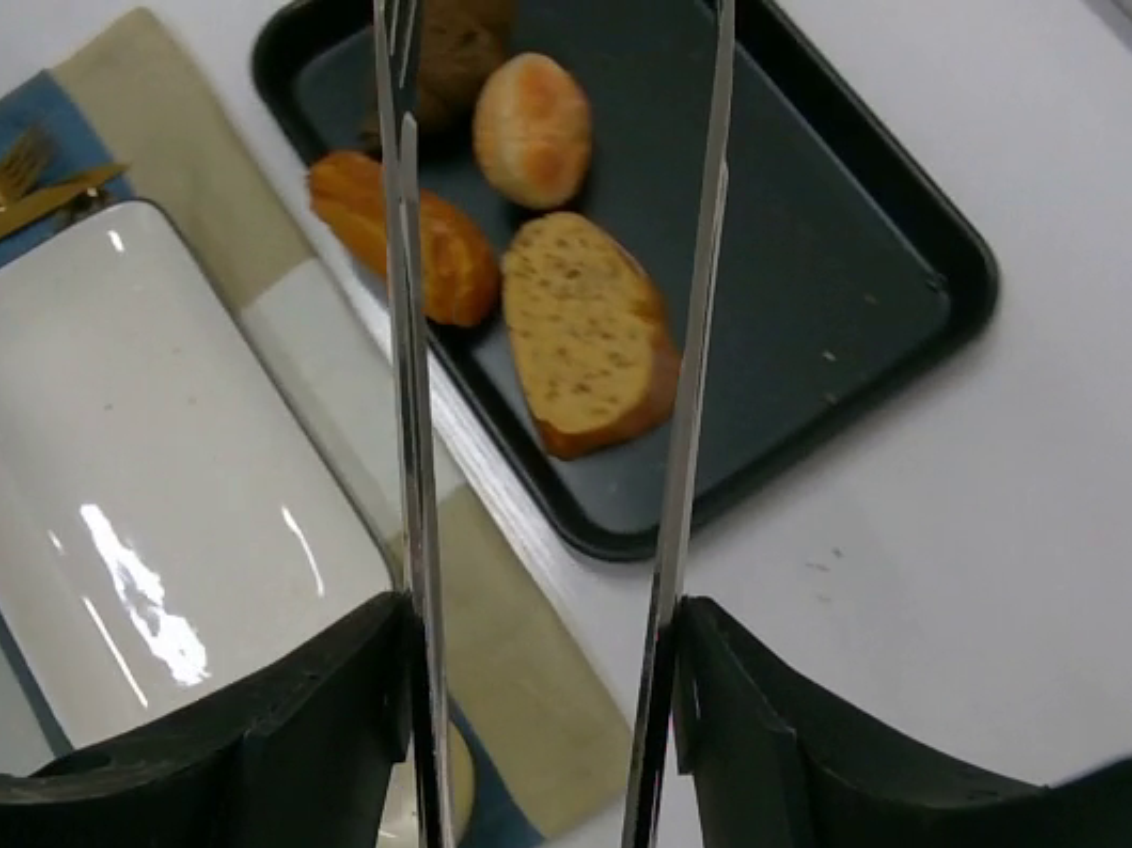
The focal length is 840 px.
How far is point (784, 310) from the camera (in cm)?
40.6
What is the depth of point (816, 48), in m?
0.415
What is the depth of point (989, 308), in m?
0.381
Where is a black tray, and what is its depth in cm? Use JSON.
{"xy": [853, 276], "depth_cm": 40.8}
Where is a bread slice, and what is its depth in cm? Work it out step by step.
Location: (596, 362)
Edge pixels: (549, 214), (624, 441)
Size in the image = sqrt((624 - 549)^2 + (441 - 214)^2) = 239 px
Physical size ≈ 11.4 cm
Distance = focal length * physical size / size in the image = 840 * 11.4 / 239 = 40.1 cm
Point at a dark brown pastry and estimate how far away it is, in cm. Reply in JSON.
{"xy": [464, 33], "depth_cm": 38.7}
